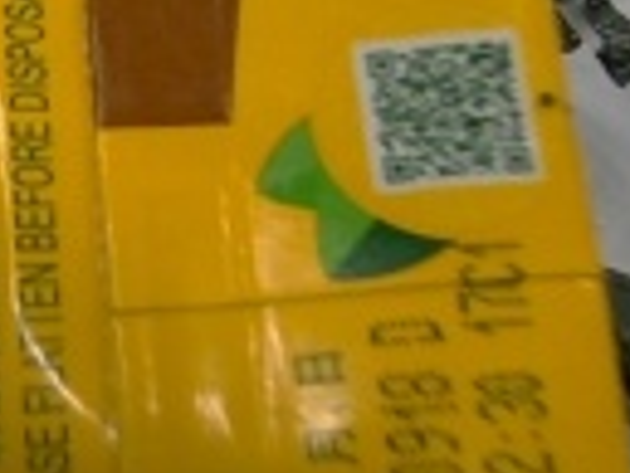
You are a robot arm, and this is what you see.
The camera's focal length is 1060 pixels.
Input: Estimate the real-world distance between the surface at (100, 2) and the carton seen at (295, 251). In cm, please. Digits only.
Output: 3
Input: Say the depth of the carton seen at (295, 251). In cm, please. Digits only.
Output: 8
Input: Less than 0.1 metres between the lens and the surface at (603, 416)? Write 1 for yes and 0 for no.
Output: 1
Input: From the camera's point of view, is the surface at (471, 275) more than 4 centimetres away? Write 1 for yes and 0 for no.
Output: 1
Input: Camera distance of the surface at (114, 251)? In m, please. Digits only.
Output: 0.08
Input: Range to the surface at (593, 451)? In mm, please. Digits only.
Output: 82
